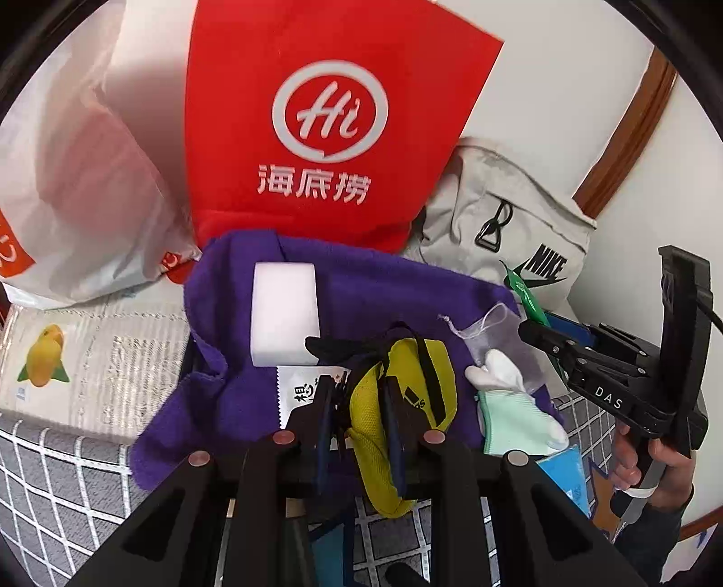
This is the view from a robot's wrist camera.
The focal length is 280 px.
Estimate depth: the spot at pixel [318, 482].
2.5 inches.
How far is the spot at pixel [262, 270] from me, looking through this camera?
8.3 inches.
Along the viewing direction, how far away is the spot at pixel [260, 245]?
9.1 inches.
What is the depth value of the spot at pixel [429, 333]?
10.7 inches.
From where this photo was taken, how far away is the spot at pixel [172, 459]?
4.4 inches.
